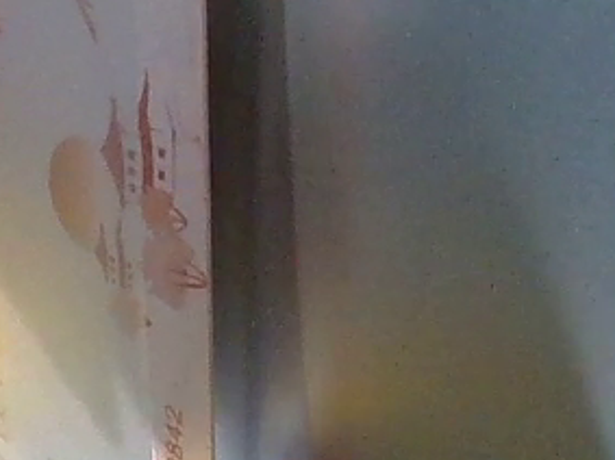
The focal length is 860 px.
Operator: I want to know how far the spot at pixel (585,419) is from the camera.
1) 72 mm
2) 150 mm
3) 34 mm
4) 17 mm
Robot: 1) 72 mm
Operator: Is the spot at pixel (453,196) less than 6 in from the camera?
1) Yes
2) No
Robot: 1) Yes
